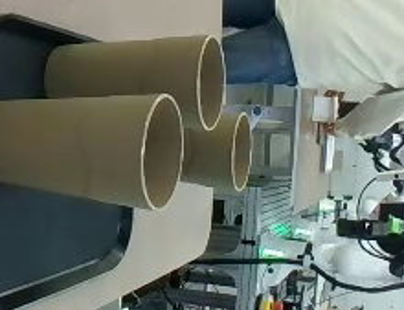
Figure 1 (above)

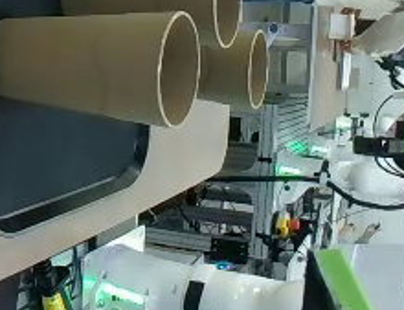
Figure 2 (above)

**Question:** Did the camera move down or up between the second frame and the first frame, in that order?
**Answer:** Up

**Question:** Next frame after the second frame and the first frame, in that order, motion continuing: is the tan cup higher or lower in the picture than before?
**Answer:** Lower

